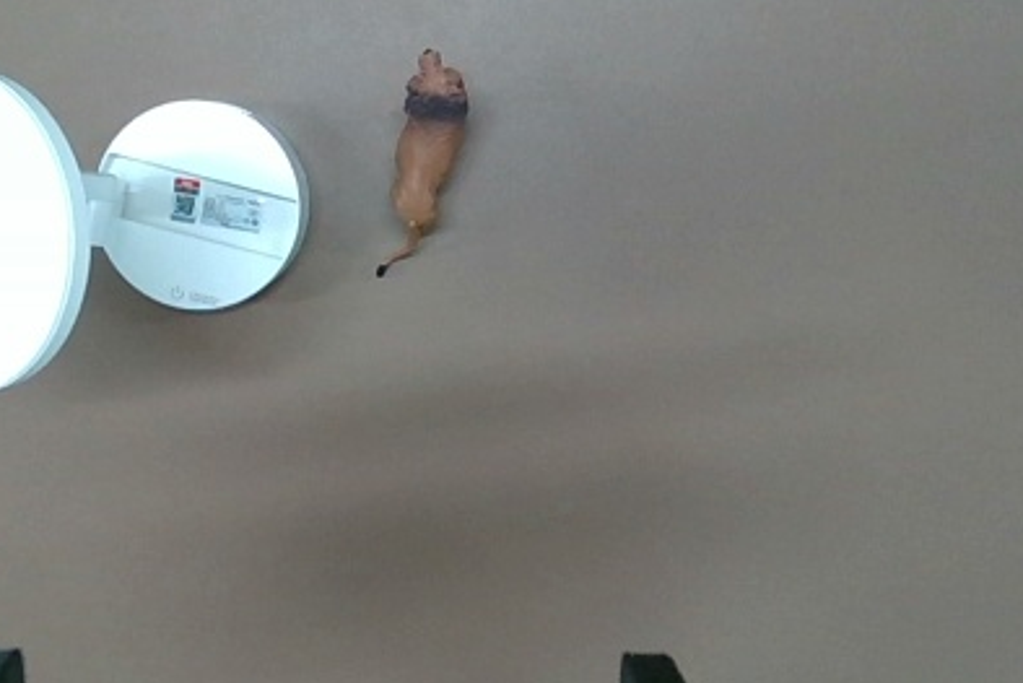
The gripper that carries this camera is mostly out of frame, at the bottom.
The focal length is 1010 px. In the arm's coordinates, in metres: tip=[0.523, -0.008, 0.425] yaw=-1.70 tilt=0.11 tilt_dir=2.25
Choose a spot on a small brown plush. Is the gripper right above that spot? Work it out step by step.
Small brown plush: pixel (437, 94)
Spot straight below the gripper: (428, 277)
Offset right in the picture ≈ 0.008 m
Offset up in the picture ≈ 0.102 m
Picture right, in the arm's axes = (cos(yaw), sin(yaw)) = (cos(-1.70), sin(-1.70)) = (-0.129, -0.992)
Picture up, in the arm's axes = (-sin(yaw), cos(yaw)) = (0.992, -0.129)
Move = offset right × picture right + offset up × picture up = 0.008 × (-0.129, -0.992) + 0.102 × (0.992, -0.129) = (0.100, -0.021) m
Goal = tip + move = (0.523, -0.008) + (0.100, -0.021) = (0.623, -0.029) m
Length of the move = √(0.100² + (-0.021)²) = 0.102 m
Lined up (within 0.02 m)? 0.102 ≥ 0.02, so no
